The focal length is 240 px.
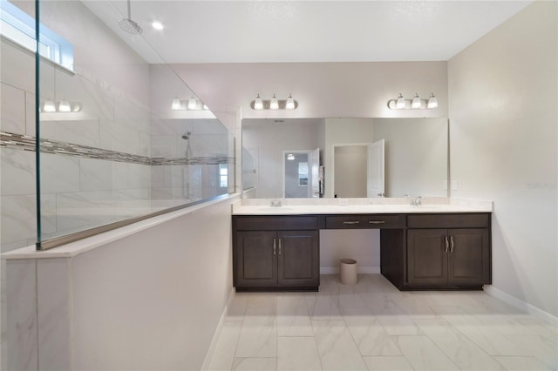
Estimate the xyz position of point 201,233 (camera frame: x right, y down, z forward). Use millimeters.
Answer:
(-459, 288, 1415)

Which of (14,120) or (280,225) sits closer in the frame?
(14,120)

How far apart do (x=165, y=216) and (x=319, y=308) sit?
168cm

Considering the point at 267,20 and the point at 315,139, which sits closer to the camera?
the point at 267,20

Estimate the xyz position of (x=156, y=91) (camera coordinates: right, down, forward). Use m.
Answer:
(-1.06, -0.81, 2.06)

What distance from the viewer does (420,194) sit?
9.41 ft

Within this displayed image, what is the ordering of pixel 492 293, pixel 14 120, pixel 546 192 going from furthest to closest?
1. pixel 492 293
2. pixel 546 192
3. pixel 14 120

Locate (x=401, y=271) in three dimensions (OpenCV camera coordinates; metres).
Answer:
(1.26, 0.88, 2.44)

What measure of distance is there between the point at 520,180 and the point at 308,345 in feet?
7.34

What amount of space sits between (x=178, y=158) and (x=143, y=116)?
503mm

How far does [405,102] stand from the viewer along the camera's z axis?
2.84 metres

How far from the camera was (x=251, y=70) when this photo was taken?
281cm

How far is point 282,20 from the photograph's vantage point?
82.6 inches

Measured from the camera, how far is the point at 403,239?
7.91 ft

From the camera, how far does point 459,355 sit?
1548 millimetres

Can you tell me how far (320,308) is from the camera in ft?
6.95

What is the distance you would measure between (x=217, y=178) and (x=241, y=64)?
150cm

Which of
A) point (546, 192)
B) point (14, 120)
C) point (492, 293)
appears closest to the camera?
point (14, 120)

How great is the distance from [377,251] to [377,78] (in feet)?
6.86

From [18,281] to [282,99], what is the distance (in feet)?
8.87

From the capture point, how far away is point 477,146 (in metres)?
2.46

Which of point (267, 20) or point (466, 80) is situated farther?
point (466, 80)

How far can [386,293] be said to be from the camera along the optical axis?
239cm
